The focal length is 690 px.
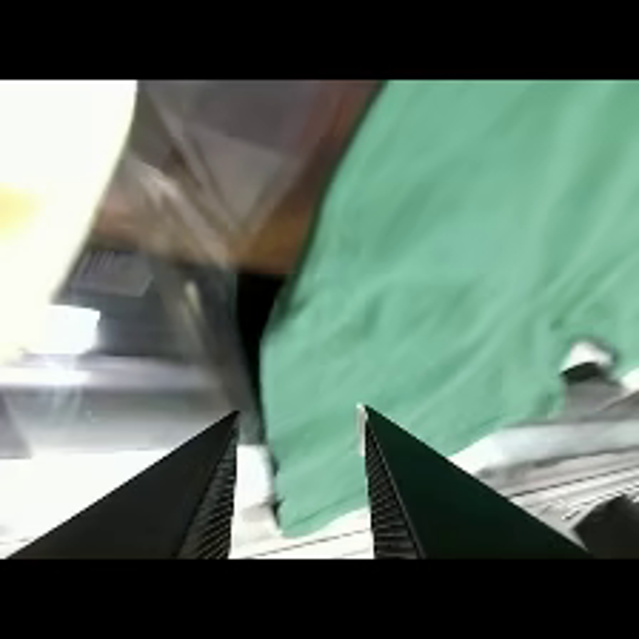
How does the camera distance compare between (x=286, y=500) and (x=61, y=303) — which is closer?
(x=61, y=303)

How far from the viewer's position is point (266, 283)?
25.5 centimetres

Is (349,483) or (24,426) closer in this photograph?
(24,426)

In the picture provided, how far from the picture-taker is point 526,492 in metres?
0.58

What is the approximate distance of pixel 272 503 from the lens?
34.0cm

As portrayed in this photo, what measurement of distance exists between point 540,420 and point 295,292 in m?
0.28

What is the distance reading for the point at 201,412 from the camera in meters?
0.28

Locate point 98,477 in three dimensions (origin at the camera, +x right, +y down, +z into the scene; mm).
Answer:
(-78, 58, 268)

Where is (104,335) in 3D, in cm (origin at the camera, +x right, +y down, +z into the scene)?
(-6.5, 0.2, 22.9)

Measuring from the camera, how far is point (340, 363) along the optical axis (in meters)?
0.29

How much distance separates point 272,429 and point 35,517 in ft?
0.33

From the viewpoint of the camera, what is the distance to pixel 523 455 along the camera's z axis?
0.50 meters

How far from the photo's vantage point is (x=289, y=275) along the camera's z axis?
256mm

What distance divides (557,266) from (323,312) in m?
0.15

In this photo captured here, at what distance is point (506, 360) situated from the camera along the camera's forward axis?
375mm

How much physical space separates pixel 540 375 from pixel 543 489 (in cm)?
23.0

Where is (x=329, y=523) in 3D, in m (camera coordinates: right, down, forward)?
(0.018, 0.110, 0.391)

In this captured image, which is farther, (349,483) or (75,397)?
(349,483)

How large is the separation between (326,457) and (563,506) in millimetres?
378

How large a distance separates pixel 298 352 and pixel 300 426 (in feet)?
0.15

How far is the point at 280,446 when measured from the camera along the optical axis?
309mm

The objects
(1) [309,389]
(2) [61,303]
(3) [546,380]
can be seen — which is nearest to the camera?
(2) [61,303]

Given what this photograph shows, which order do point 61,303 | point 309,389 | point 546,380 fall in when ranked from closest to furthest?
point 61,303 < point 309,389 < point 546,380
